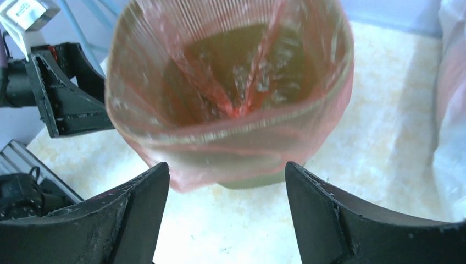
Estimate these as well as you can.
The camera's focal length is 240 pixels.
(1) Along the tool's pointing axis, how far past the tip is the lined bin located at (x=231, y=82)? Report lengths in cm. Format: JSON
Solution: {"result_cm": 26.5}
